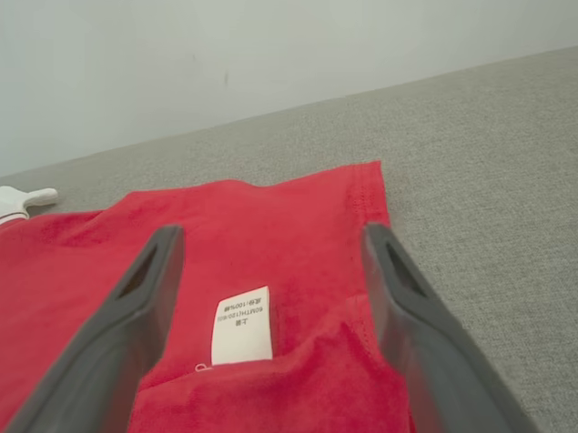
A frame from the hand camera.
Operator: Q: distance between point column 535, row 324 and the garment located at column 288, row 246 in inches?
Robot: 4.5
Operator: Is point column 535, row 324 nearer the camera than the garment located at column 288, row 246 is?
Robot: Yes.
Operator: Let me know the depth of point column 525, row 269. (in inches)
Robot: 8.1
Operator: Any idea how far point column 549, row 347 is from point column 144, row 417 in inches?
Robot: 6.4
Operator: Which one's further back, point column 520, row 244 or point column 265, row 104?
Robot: point column 265, row 104
